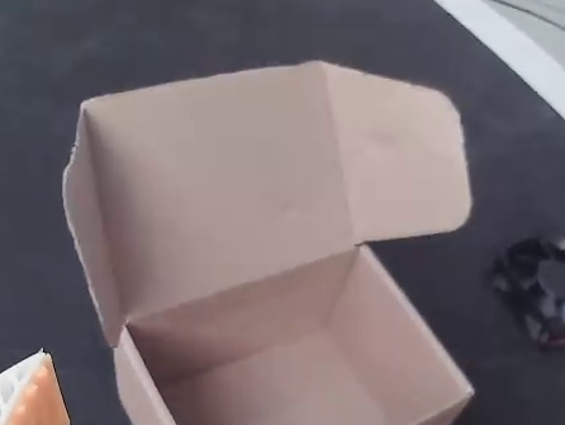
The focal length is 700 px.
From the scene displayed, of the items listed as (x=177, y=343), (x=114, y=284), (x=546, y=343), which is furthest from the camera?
(x=546, y=343)

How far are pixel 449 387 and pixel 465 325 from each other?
0.509 ft

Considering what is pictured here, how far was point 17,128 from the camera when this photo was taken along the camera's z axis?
0.611 meters

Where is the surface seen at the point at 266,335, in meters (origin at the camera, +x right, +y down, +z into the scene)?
(-0.011, 0.084, 0.478)

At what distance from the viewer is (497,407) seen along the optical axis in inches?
19.64

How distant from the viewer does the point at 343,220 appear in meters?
0.450

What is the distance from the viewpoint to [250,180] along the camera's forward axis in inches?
16.24

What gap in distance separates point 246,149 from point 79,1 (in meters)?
0.500

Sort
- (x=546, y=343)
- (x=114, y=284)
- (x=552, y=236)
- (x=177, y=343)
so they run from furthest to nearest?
1. (x=552, y=236)
2. (x=546, y=343)
3. (x=177, y=343)
4. (x=114, y=284)

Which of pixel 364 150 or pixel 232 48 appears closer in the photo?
pixel 364 150

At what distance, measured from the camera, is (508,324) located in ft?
1.838

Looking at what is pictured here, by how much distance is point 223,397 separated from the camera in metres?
0.455

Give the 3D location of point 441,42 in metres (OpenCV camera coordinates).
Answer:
(0.207, -0.228, 0.885)

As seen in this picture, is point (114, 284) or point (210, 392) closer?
point (114, 284)

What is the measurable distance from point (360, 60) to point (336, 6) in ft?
0.431

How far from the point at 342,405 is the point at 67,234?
0.828ft

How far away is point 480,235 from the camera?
631 mm

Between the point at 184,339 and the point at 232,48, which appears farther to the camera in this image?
the point at 232,48

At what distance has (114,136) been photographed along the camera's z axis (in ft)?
1.197

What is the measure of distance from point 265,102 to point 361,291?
14.4 cm

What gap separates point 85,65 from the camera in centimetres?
69.9

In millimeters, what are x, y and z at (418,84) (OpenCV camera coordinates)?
(157, -151, 795)

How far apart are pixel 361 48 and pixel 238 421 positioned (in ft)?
1.716
